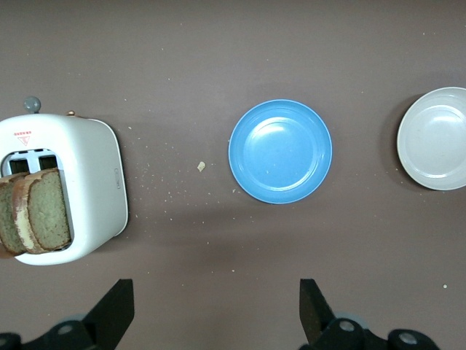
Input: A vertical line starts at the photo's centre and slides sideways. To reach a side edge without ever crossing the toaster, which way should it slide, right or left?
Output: right
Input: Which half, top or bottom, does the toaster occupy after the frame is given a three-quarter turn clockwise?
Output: bottom
